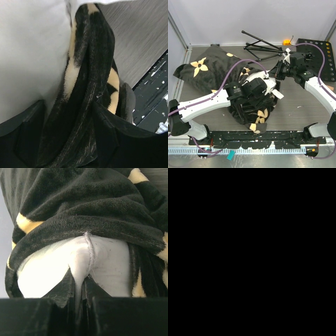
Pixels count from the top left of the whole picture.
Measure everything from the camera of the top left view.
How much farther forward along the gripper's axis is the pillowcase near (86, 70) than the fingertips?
The pillowcase near (86, 70): 1.9 centimeters.

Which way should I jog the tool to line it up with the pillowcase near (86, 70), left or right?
Right, as far as I can tell.

